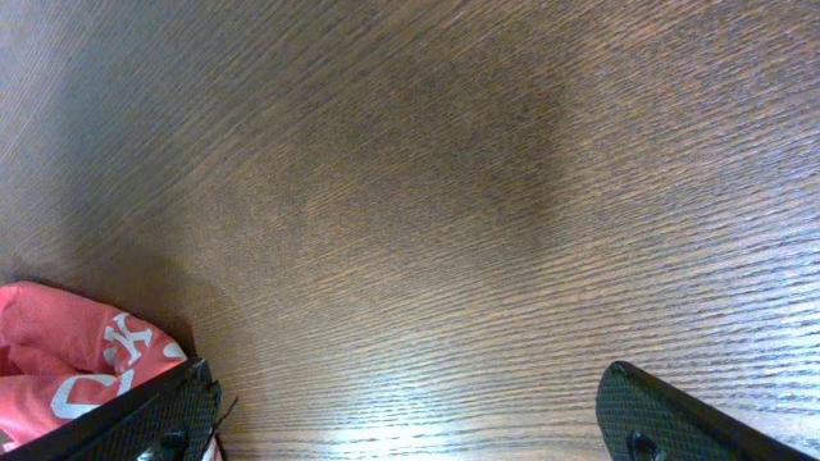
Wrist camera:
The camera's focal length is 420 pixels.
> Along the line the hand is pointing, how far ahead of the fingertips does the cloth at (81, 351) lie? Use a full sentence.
Along where the gripper points, the separation between its tips and the cloth at (81, 351) is 0.152 meters.
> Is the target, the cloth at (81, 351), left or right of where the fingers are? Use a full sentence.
Aligning the TCP with the cloth at (81, 351) requires a shift to the left.
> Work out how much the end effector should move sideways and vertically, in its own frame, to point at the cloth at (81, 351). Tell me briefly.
The gripper should go 0.227 meters left and 0.125 meters down.
